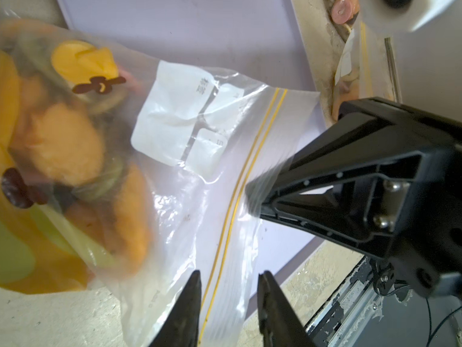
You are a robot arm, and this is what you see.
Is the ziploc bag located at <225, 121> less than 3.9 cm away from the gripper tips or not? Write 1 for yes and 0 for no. 0
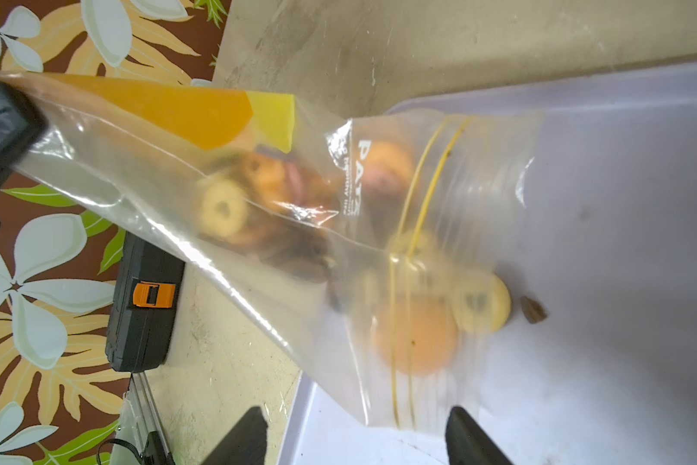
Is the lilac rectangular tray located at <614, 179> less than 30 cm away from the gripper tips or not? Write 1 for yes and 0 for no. 1
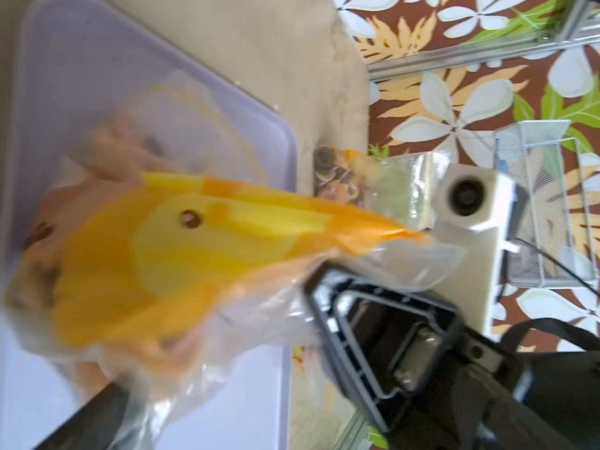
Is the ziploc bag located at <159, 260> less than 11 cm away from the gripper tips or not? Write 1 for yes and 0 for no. 1
